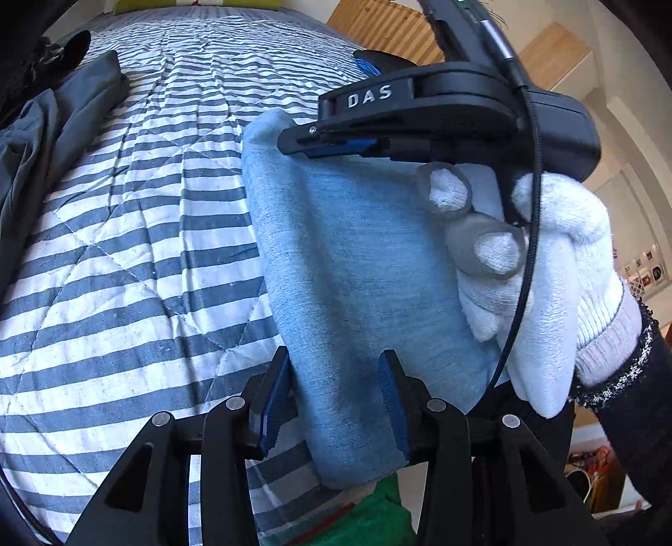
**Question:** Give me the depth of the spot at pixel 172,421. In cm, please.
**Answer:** 5.9cm from the camera.

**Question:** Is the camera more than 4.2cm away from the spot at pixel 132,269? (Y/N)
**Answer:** Y.

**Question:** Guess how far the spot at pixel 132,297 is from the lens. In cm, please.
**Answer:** That's 7.5cm.

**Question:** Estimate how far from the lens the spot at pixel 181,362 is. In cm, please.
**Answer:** Depth: 7.6cm.

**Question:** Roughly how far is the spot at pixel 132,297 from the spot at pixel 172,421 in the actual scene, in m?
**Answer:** Around 0.048m, point to point.

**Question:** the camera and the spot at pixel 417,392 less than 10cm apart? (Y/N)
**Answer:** Y.

